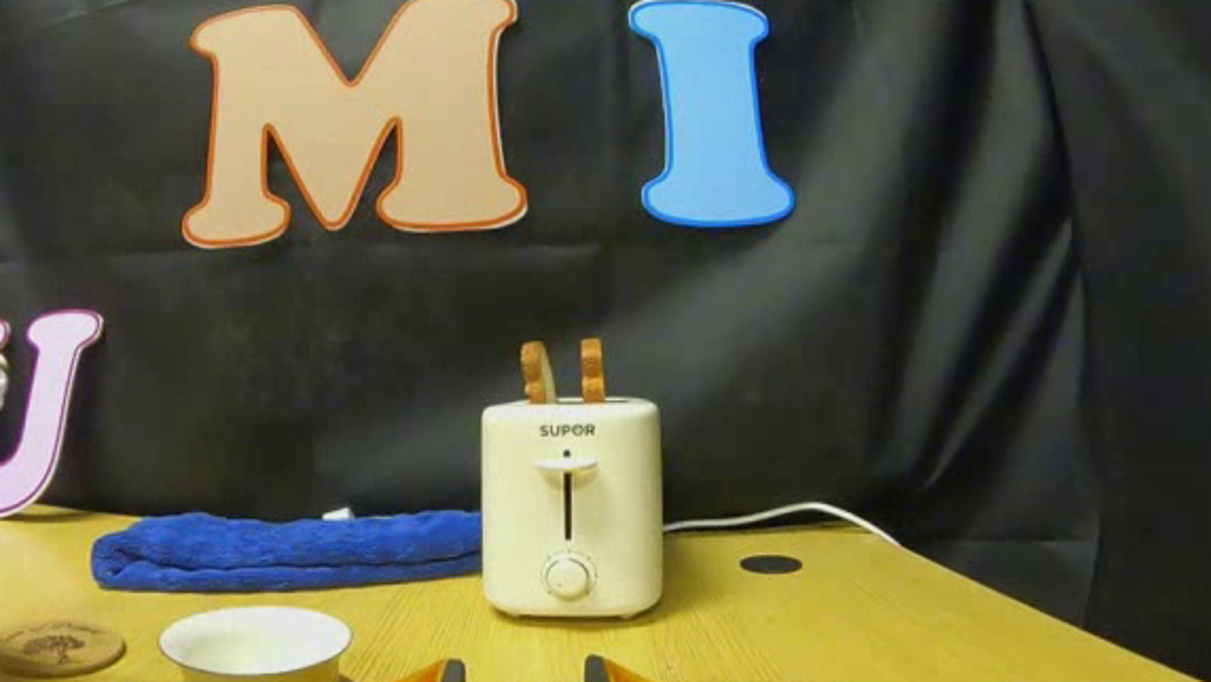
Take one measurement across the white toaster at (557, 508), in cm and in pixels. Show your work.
Real size ≈ 12.7 cm
Edges: (481, 511), (661, 505)
Apparent size = √((661 − 481)² + (511 − 505)²) = 180 px
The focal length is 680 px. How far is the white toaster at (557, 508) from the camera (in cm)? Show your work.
Distance = focal length × real size ÷ apparent size = 680 × 12.7 ÷ 180 = 48.0 cm
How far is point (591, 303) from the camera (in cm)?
71.0
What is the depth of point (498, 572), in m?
0.471
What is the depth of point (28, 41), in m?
0.709
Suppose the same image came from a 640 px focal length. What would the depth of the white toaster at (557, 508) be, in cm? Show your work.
Distance = focal length × real size ÷ apparent size = 640 × 12.7 ÷ 180 = 45.2 cm
